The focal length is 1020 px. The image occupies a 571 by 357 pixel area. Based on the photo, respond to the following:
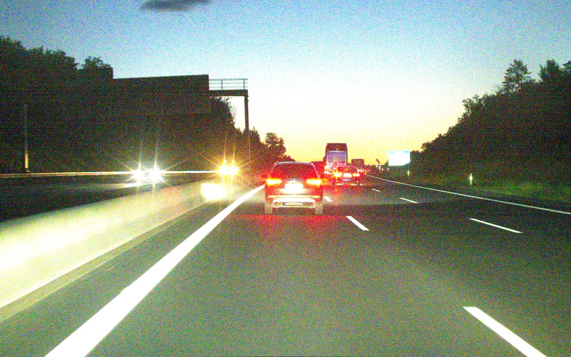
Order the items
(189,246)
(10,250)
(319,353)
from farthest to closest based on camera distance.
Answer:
(189,246) → (10,250) → (319,353)

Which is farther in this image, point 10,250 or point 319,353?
point 10,250

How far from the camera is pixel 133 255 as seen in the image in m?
16.6

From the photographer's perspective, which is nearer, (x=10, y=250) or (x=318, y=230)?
(x=10, y=250)

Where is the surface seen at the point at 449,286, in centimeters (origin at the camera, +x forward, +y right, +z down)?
(1306, 213, 142)

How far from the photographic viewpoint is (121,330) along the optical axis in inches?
369

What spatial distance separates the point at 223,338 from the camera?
9.07 meters

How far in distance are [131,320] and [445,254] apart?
9.05 m

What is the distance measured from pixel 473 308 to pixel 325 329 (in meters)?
2.25

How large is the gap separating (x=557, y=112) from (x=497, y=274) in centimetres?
6781

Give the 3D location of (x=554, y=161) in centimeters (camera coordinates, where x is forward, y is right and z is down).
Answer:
(6586, 1749, -82)

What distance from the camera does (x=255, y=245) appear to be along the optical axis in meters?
19.0

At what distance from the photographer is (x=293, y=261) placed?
53.3 feet

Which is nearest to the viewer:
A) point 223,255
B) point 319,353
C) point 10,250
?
point 319,353

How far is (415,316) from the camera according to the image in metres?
10.5

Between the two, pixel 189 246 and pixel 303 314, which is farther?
pixel 189 246

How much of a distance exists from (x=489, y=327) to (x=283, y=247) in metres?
9.19

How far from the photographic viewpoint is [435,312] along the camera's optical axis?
10939mm

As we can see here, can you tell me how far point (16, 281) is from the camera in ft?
36.0

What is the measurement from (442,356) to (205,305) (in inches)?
138

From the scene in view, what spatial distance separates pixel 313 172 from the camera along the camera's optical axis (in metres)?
28.6

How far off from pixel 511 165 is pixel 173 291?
6940 centimetres

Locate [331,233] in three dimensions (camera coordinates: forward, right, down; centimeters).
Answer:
(2293, 107, 132)
